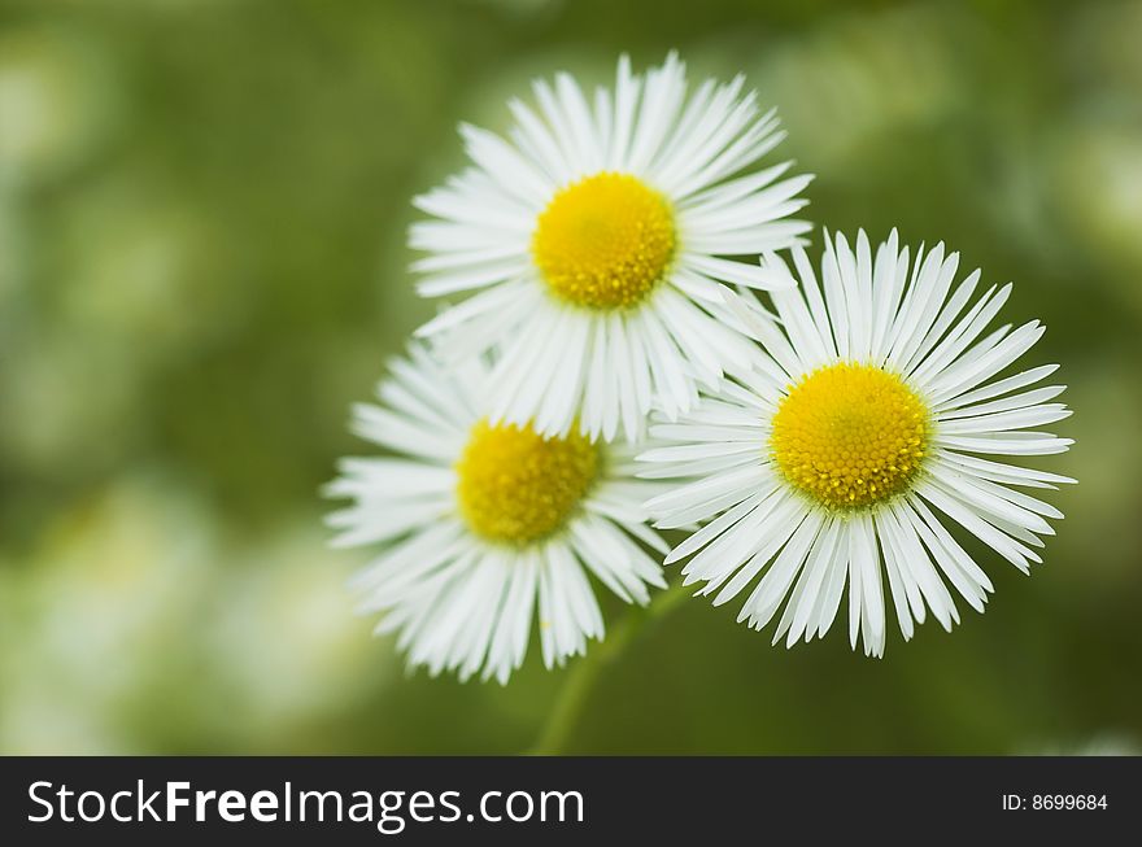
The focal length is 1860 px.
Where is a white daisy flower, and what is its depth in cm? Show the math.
Pixel: (862, 446)
Edge pixels: (718, 602), (1010, 287)
Size in pixels = √((1010 - 718)² + (602 - 287)²) = 430 px
Physical size ≈ 2.0 cm
Depth = focal length · physical size / size in pixels = 1860 · 2.0 / 430 = 8.7 cm
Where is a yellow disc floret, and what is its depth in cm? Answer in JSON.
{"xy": [850, 435], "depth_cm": 8.6}
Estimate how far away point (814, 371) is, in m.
0.088
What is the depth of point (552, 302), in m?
0.096
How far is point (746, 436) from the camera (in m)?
0.088
